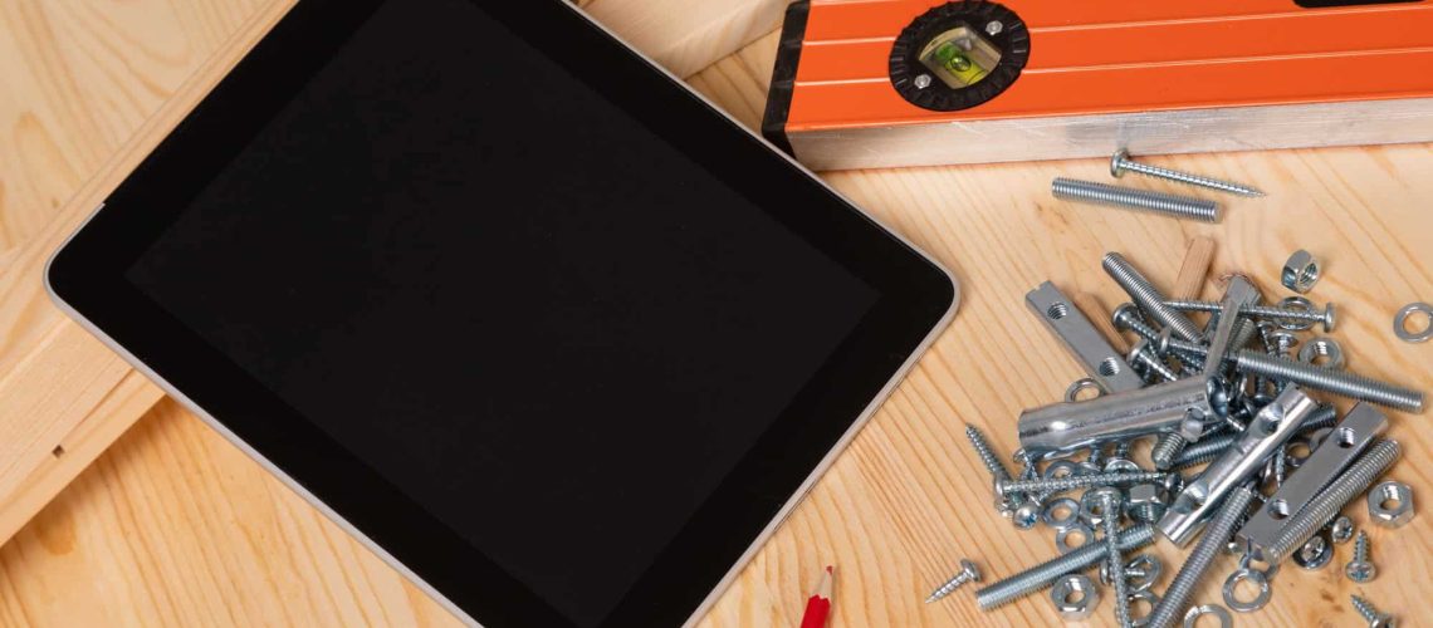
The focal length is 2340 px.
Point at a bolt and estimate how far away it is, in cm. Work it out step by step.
Pixel: (1076, 482)
Edge pixels: (994, 487), (1168, 474)
Span in pixels = √((1168 - 994)² + (487 - 474)²) = 174 px
Physical span ≈ 5.8 cm
Distance = focal length · physical span / span in pixels = 2340 · 5.8 / 174 = 78.0 cm
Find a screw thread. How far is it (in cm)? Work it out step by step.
Pixel: (1330, 381)
Edge pixels: (1235, 358), (1422, 402)
Span in pixels = √((1422 - 1235)² + (402 - 358)²) = 192 px
Physical span ≈ 6.3 cm
Distance = focal length · physical span / span in pixels = 2340 · 6.3 / 192 = 76.8 cm
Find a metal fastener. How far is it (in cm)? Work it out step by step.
Pixel: (1136, 199)
Edge pixels: (1051, 186), (1218, 212)
Span in pixels = √((1218 - 1051)² + (212 - 186)²) = 169 px
Physical span ≈ 5.9 cm
Distance = focal length · physical span / span in pixels = 2340 · 5.9 / 169 = 81.7 cm
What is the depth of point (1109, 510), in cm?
76.7
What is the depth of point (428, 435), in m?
0.79
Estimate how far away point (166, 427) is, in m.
0.90
